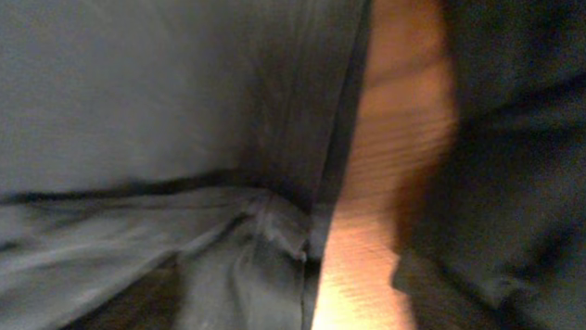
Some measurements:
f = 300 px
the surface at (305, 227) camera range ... 13.6 centimetres.
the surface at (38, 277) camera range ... 14.0 centimetres.
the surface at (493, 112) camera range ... 11.7 centimetres.
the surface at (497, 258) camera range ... 11.1 centimetres.
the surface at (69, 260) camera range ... 13.9 centimetres.
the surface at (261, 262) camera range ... 13.3 centimetres.
